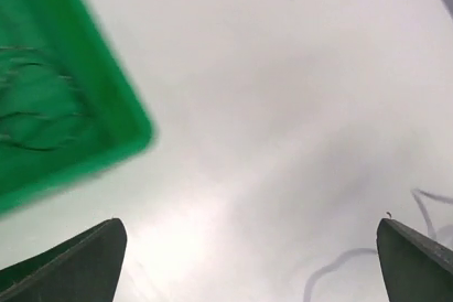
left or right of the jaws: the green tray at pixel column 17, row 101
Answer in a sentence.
In this image, the green tray at pixel column 17, row 101 sits on the gripper's left.
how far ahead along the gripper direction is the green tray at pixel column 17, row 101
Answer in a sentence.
In the gripper's forward direction, the gap from the tips to the green tray at pixel column 17, row 101 measures 0.196 meters.
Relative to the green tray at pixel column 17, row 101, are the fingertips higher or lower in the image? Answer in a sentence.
The fingertips are lower in the image.
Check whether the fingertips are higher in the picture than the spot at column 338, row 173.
No.
